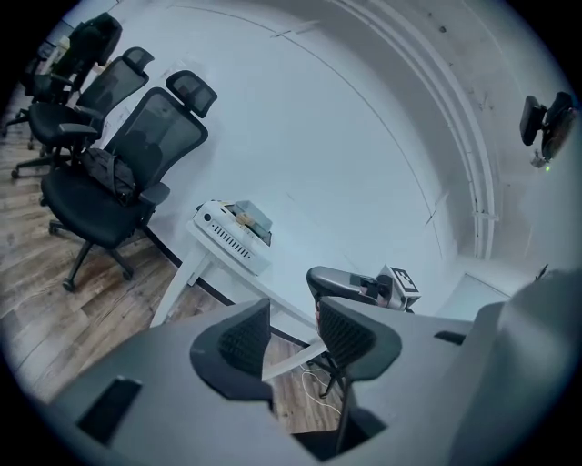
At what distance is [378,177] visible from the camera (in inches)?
40.82

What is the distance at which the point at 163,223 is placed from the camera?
89.8cm

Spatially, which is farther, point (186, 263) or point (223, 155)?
point (223, 155)

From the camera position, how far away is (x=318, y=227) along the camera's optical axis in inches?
41.92

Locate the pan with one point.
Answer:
[249,216]

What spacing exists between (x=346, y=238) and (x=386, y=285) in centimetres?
99.8

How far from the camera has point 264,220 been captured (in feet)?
2.10

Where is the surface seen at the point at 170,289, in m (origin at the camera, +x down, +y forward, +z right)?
(0.236, 0.429, -0.490)

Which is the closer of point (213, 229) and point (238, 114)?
point (213, 229)

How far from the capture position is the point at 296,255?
42.96 inches

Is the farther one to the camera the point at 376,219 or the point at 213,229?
the point at 376,219

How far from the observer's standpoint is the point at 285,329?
1.25 m

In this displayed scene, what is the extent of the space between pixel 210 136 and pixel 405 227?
193.6 centimetres

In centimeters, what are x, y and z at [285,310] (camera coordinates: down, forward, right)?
(30.4, 48.6, -1.9)

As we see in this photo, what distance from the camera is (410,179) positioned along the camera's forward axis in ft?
3.54

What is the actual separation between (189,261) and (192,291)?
805 millimetres

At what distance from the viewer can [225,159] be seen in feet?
2.87

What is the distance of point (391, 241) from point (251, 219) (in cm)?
135.5
